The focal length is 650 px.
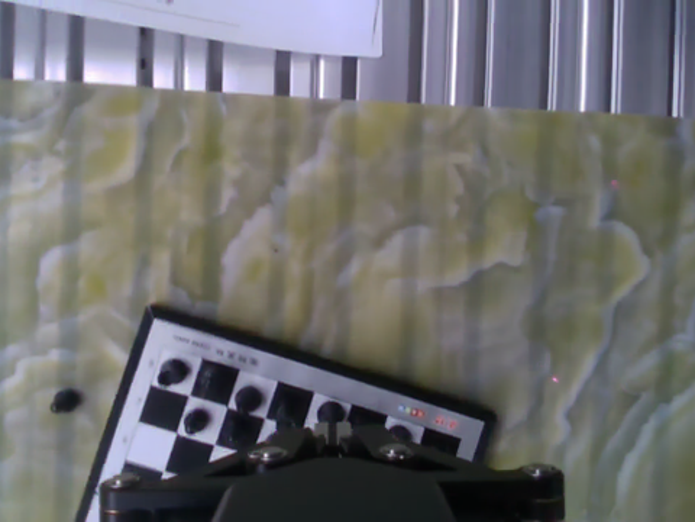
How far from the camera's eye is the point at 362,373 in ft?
1.251

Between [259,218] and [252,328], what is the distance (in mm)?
66

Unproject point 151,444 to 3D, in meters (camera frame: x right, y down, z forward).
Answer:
(-0.111, 0.103, 0.371)

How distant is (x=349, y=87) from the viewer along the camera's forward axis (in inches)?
15.40

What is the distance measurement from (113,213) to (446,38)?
0.224m

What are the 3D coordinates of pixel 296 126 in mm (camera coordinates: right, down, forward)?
(-31, -80, 388)

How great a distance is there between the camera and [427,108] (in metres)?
0.393

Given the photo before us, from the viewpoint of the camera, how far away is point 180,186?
38.5 centimetres

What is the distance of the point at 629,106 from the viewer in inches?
15.82

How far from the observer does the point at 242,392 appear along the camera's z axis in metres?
0.372

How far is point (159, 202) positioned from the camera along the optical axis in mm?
384

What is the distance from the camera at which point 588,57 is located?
1.312 ft

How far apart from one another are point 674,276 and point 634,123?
96 mm

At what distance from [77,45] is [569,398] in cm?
36.0

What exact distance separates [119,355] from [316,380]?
0.383 feet

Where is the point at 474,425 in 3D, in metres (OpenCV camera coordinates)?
(0.074, 0.096, 0.384)

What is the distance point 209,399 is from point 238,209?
0.364ft

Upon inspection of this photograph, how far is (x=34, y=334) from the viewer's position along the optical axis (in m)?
0.381
